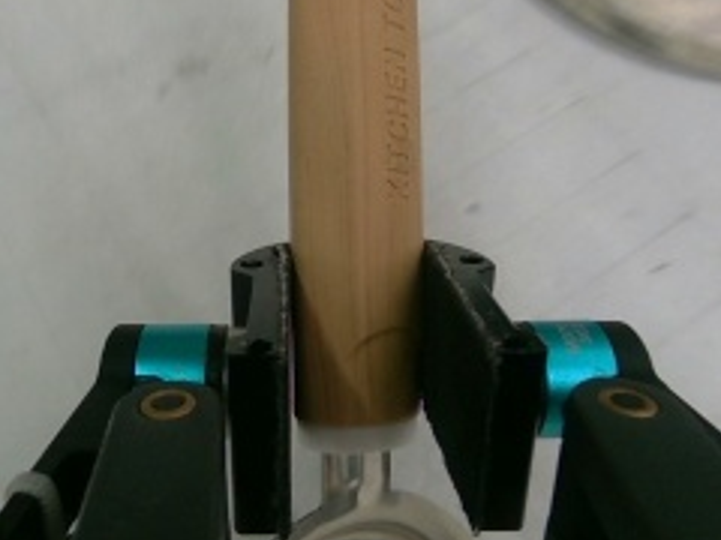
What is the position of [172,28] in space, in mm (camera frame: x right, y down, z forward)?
(-52, -67, 176)

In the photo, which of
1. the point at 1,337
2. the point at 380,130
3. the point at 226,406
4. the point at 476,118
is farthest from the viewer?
the point at 476,118

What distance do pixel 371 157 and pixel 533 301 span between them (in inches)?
3.02

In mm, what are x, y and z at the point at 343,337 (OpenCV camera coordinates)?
(-2, 9, 87)

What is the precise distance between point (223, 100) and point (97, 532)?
137 millimetres

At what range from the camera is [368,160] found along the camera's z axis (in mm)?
88

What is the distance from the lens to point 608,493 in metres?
0.061

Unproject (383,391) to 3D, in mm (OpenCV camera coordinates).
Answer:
(3, 16, 88)

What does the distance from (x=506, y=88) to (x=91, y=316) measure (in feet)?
0.388

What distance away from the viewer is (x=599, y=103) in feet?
0.569

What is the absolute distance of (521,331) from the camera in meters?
0.074

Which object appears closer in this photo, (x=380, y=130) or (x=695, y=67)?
(x=380, y=130)

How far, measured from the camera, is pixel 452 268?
0.284ft

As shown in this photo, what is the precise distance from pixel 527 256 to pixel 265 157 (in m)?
0.067

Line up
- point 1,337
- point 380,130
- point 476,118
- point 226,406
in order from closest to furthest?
point 226,406, point 380,130, point 1,337, point 476,118

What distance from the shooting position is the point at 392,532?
0.355ft

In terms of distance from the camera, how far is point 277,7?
0.593ft

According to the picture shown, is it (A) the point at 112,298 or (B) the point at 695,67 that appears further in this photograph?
(B) the point at 695,67

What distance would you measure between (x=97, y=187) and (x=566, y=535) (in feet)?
0.431

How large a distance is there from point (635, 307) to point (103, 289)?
4.75 inches

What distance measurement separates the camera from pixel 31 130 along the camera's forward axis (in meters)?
0.161

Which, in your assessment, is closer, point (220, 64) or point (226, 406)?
point (226, 406)

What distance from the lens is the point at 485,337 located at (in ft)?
0.242
